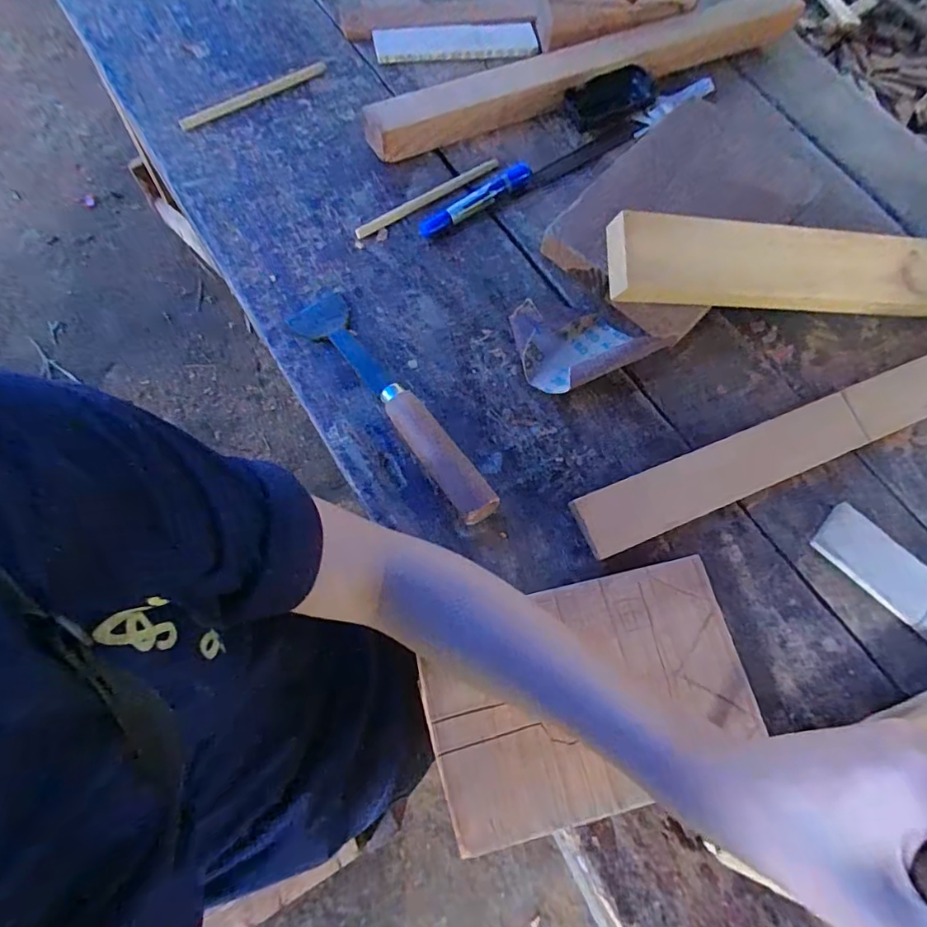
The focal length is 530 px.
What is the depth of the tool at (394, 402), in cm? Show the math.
Edge pixels: (310, 303), (480, 521)
Real size across the view ≈ 23.9 cm
Size in pixels = √((480 - 310)² + (521 - 303)²) = 276 px
Distance = focal length · real size / size in pixels = 530 · 23.9 / 276 = 45.9 cm
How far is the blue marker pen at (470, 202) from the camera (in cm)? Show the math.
Edge pixels: (418, 230), (532, 170)
Real size across the view ≈ 13.2 cm
Size in pixels = √((532 - 418)² + (230 - 170)²) = 129 px
Distance = focal length · real size / size in pixels = 530 · 13.2 / 129 = 54.2 cm
